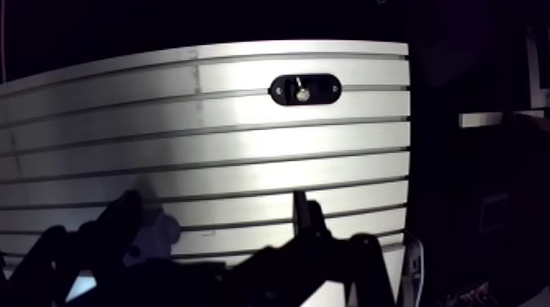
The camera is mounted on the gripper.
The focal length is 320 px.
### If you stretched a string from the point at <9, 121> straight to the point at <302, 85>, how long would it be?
497 mm

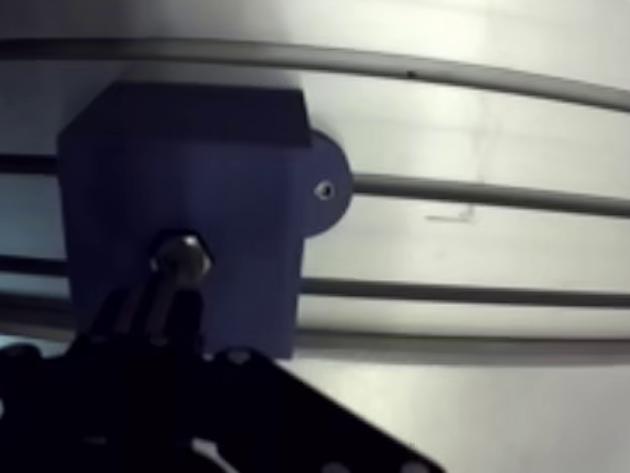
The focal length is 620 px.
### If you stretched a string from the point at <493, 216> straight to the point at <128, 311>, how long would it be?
170 mm

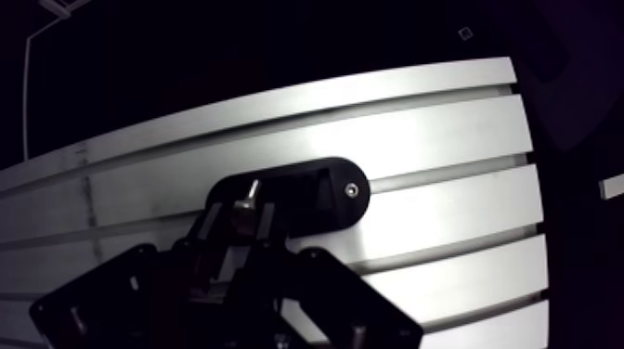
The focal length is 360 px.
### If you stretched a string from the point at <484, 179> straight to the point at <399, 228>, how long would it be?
66 mm

